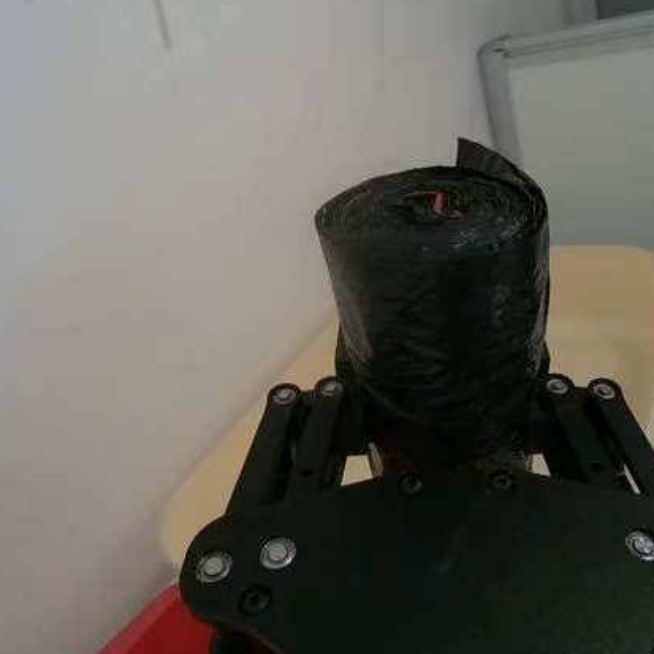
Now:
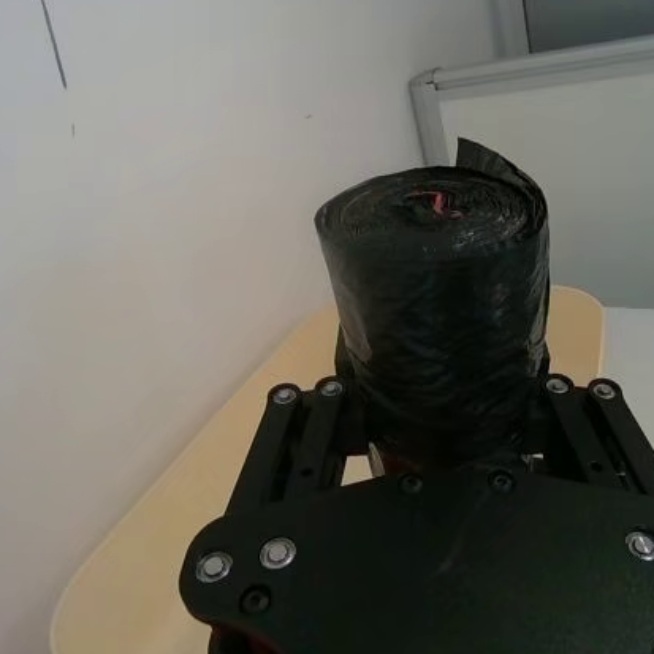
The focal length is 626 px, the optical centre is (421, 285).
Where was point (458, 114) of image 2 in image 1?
[524, 83]
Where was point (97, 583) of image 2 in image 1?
[195, 503]
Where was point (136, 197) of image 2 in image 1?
[228, 155]
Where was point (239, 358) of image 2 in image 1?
[316, 312]
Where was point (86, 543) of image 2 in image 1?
[182, 470]
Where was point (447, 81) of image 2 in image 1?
[515, 49]
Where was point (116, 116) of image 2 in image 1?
[211, 78]
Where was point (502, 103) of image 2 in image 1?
[570, 70]
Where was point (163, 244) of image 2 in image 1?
[250, 200]
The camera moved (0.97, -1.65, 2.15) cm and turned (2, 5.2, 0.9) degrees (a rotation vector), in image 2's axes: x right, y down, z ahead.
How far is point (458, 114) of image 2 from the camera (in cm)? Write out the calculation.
Same point in image 1: (524, 83)
Lens distortion: small
Without the rotation = (524, 83) rotated by (-2, -5.2, -0.9) degrees = (463, 108)
Parallax in y = 108 - 114 = -6 px, too small to triangulate
Depth: about 76.1 cm
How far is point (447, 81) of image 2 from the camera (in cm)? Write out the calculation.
Same point in image 1: (515, 49)
Lens distortion: small
Without the rotation = (515, 49) rotated by (-2, -5.2, -0.9) degrees = (453, 75)
Parallax in x = 453 - 447 = 6 px, too small to triangulate
Depth: about 74.3 cm
